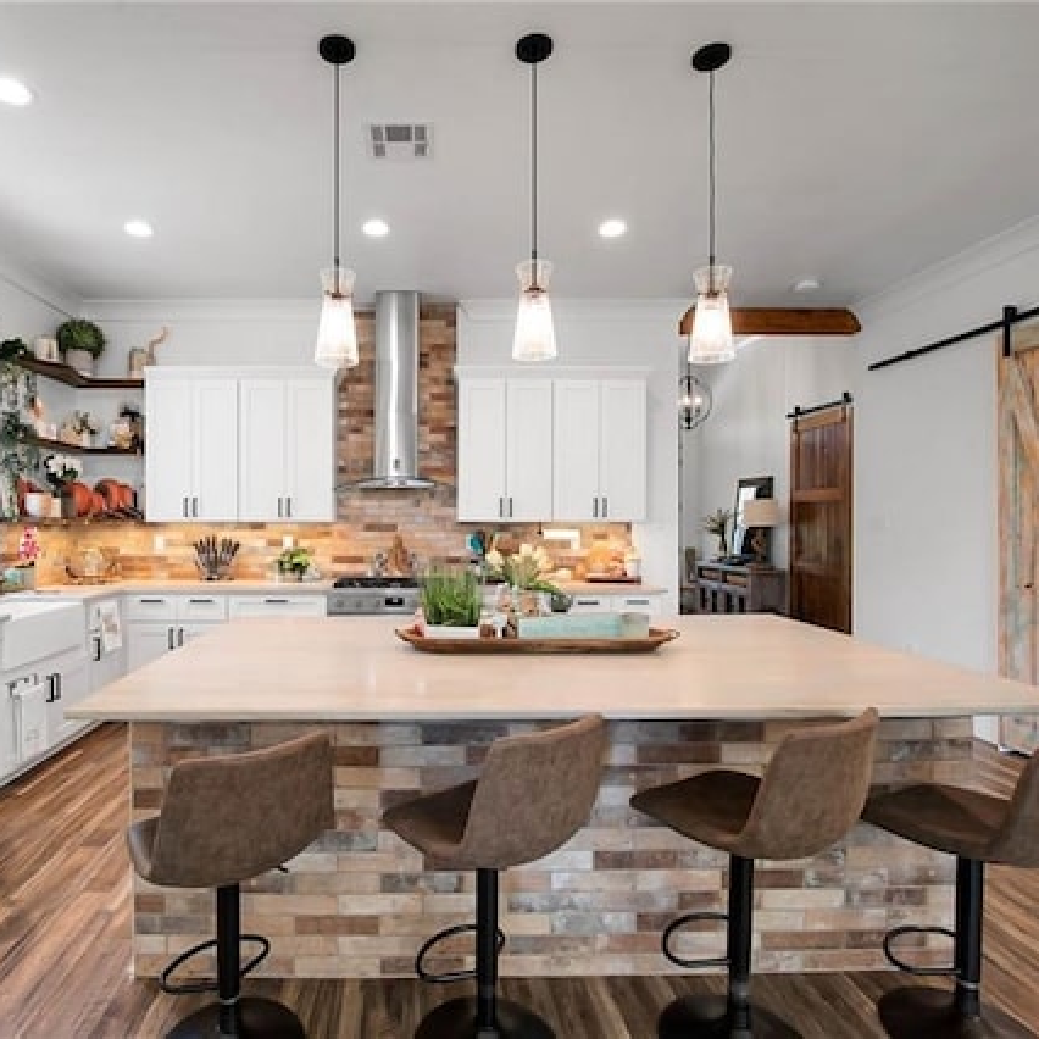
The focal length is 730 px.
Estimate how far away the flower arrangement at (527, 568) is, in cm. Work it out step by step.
Edge pixels: (485, 561), (552, 567)
Actual size ≈ 24.4 cm
Apparent size = √((552 − 485)² + (567 − 561)²) = 67 px
Distance = focal length × actual size / apparent size = 730 × 24.4 / 67 = 265.9 cm
